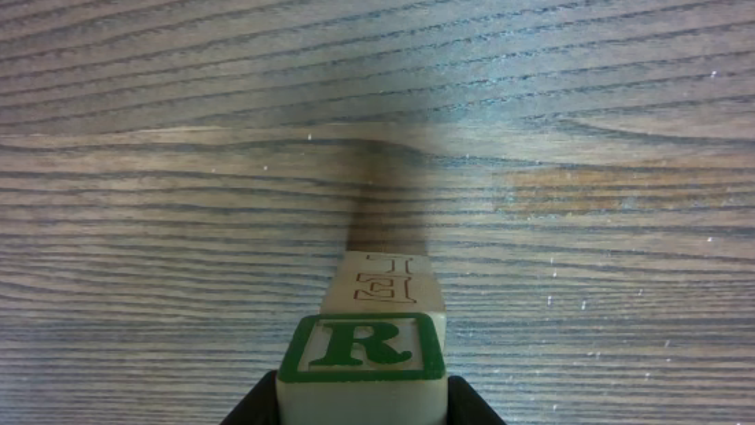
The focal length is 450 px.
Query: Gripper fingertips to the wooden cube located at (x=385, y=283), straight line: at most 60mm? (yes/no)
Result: yes
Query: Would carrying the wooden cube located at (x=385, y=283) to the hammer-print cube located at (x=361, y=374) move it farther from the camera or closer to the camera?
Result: closer
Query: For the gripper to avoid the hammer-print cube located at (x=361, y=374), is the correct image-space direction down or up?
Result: down
